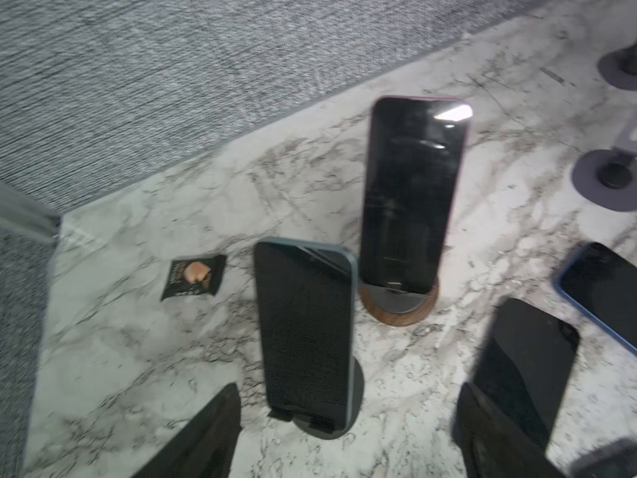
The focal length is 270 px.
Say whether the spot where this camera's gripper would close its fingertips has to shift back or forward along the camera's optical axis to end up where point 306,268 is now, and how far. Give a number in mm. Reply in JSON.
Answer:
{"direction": "forward", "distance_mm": 75}

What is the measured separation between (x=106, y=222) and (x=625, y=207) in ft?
2.308

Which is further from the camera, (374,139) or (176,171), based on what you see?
(176,171)

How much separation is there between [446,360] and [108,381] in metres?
0.391

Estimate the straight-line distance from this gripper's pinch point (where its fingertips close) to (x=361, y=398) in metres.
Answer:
0.200

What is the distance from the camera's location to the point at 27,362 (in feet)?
1.423

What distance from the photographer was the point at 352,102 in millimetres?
439

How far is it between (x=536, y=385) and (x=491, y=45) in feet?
1.546

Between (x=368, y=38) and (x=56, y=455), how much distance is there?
2.188 ft

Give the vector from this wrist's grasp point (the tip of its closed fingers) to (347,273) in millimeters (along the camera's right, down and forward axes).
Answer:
(9, -32, 66)

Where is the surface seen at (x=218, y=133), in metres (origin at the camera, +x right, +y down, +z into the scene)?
(-0.174, -0.174, 0.496)

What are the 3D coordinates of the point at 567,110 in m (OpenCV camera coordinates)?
(0.341, -0.165, 0.335)

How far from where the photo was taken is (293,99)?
19.27 inches

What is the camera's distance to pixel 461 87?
1.295ft

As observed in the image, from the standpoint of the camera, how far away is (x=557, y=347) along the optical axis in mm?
231

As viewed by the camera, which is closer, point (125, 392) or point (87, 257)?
point (125, 392)

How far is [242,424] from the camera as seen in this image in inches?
11.22

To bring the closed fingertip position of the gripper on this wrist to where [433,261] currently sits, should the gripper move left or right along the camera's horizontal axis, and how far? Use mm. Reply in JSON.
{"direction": "right", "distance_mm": 87}

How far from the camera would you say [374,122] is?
0.193 m

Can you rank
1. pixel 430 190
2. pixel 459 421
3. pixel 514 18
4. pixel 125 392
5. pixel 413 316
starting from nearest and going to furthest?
pixel 459 421
pixel 430 190
pixel 413 316
pixel 125 392
pixel 514 18

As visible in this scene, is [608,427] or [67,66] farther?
[67,66]

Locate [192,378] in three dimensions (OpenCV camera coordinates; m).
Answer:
(-0.142, 0.150, 0.319)

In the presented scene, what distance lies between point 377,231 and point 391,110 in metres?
0.086

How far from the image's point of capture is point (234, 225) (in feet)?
1.292

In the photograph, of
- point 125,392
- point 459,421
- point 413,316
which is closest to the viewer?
point 459,421

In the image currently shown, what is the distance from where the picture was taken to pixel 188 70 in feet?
1.376

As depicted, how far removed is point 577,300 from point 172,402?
17.33 inches
